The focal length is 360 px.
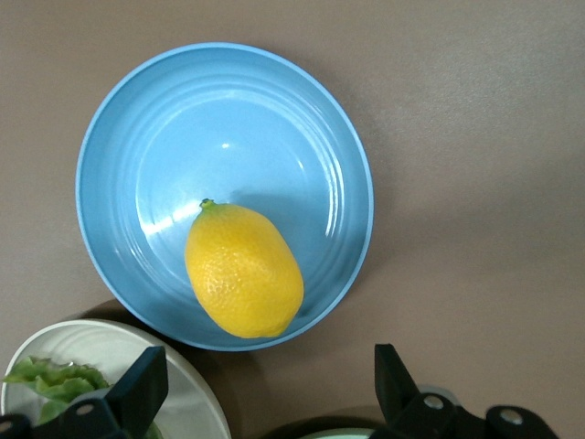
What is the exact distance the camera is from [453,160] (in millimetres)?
226

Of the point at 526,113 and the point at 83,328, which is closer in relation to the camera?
the point at 526,113

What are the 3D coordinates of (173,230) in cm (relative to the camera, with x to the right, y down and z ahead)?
(-8.7, 0.7, 25.3)

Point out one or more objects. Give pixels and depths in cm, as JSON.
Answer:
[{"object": "blue plate", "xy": [229, 110], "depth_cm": 23.3}, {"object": "yellow lemon", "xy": [244, 269], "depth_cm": 19.0}]

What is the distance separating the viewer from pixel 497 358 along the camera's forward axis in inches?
9.52

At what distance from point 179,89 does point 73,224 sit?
137mm

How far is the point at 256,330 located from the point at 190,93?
0.513ft

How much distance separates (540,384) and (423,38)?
24.3 centimetres

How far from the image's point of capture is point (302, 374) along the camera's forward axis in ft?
0.870

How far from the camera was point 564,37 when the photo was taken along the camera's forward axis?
0.206 metres

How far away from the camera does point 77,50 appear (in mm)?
250

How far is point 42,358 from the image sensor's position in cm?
26.7

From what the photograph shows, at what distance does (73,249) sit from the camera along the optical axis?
275mm

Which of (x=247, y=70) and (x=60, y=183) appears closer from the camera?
(x=247, y=70)

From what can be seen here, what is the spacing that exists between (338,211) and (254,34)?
12.9 cm

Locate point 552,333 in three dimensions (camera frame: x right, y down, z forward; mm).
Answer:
(172, 75, 234)

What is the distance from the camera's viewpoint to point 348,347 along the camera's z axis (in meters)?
0.256

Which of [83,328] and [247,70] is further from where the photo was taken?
[83,328]
